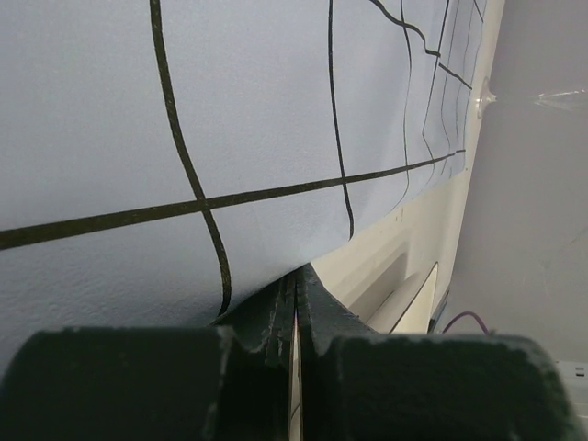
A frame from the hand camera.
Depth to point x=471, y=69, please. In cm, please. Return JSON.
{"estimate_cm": 45.4}
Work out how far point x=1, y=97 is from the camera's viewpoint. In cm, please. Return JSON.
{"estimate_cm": 6.0}
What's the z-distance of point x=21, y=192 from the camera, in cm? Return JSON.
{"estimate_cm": 6.4}
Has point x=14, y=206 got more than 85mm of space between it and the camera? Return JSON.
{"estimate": false}
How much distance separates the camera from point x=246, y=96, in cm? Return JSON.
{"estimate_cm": 10.9}
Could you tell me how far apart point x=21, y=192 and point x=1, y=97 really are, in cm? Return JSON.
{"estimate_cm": 1.6}
